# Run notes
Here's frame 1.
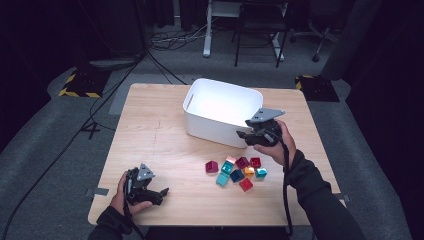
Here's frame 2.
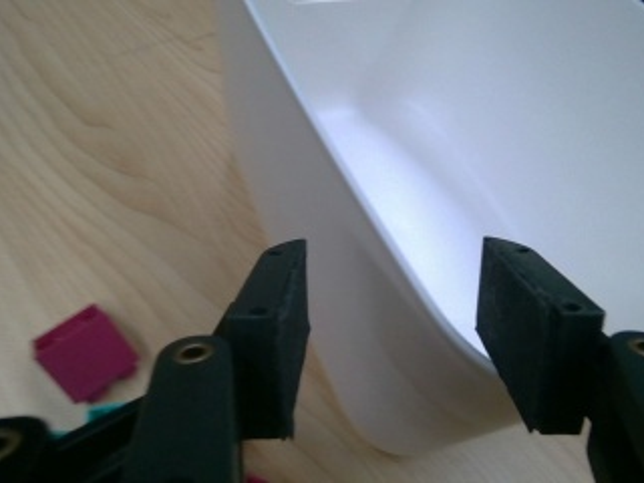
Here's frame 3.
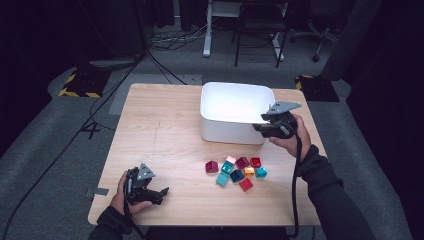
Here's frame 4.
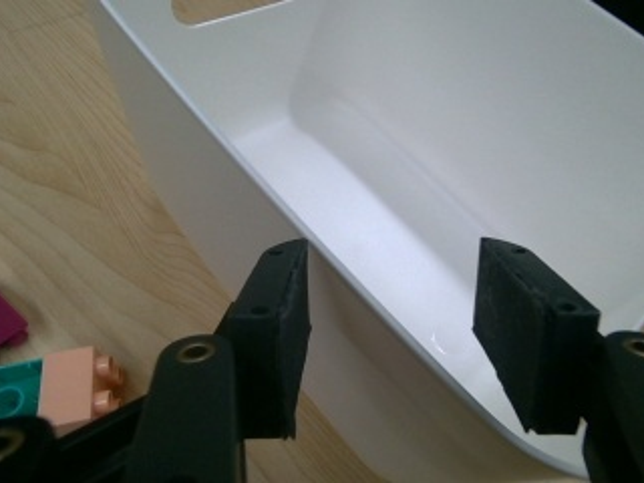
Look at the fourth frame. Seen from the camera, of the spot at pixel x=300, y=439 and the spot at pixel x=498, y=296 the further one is the spot at pixel x=300, y=439.
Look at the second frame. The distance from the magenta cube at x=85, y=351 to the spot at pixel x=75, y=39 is 0.263 m.
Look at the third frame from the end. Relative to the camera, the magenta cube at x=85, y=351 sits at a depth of 0.201 m.
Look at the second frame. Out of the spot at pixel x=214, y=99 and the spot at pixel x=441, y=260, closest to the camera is the spot at pixel x=441, y=260.
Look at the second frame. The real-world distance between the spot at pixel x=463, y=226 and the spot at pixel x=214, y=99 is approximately 0.204 m.
